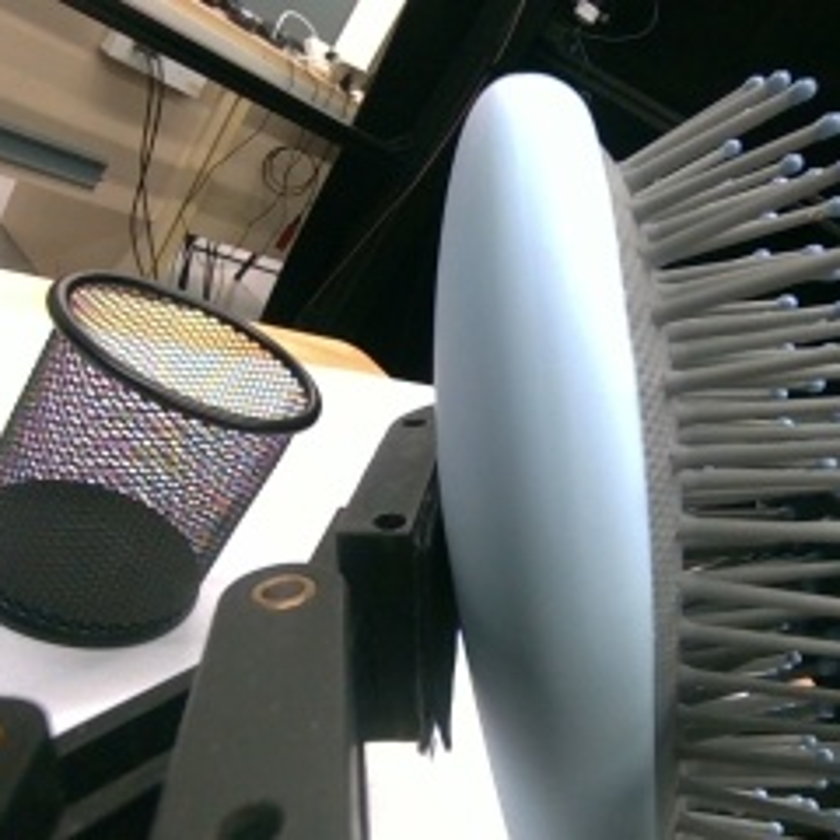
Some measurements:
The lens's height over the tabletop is 0.199 meters.
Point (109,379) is 0.092 meters above the tabletop.
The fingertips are 0.171 meters off the tabletop.
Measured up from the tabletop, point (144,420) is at 0.085 meters.
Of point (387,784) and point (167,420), point (167,420) is higher.
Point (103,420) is 0.078 meters above the tabletop.
